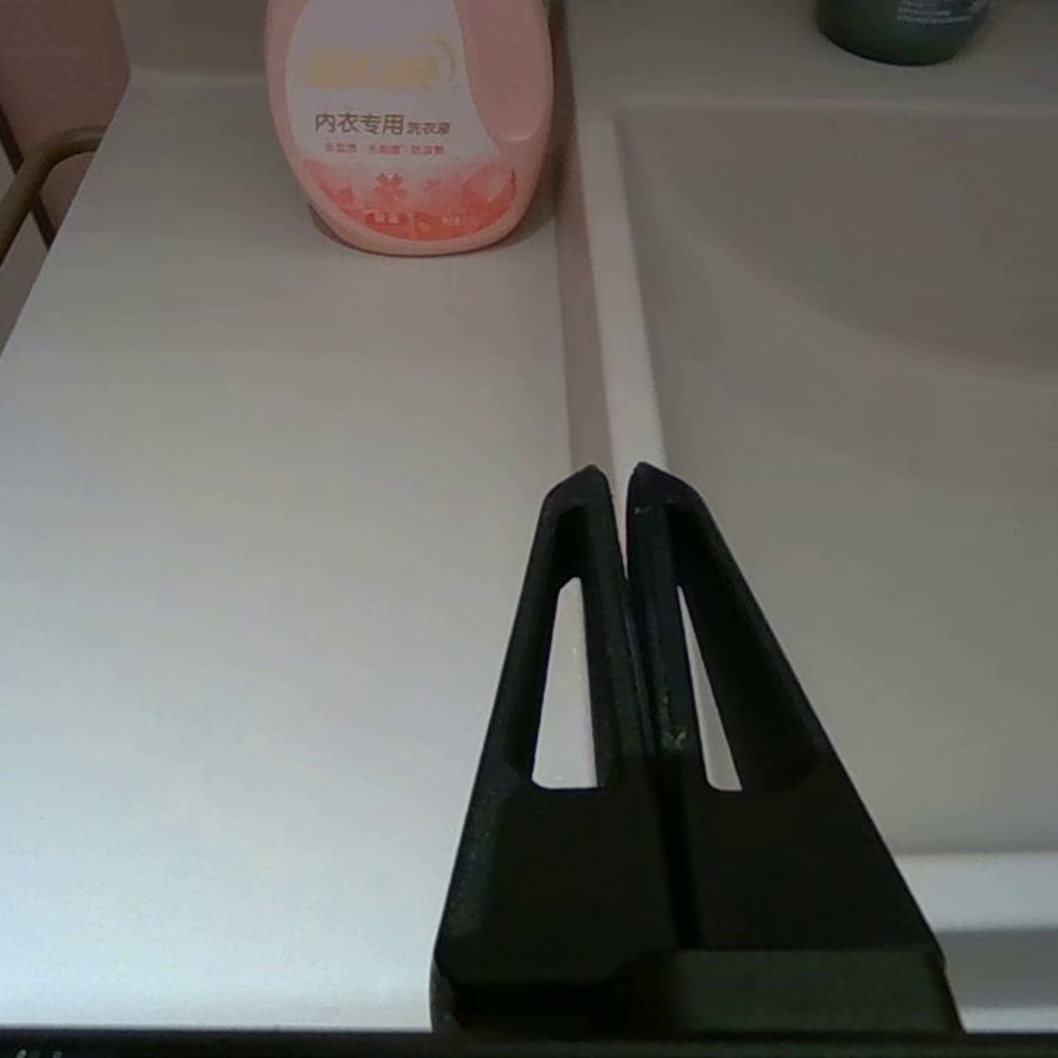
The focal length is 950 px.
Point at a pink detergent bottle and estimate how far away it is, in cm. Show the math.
Pixel: (410, 124)
Opposite edges: (275, 127), (548, 127)
Size in the image = 548 - 275 = 273 px
True size ≈ 11.5 cm
Distance from the camera = focal length · true size / size in the image = 950 · 11.5 / 273 = 40.0 cm
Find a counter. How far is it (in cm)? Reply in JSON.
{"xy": [181, 587], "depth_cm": 34.1}
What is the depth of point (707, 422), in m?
0.428
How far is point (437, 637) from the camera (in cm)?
33.1
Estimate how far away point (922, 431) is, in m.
0.466
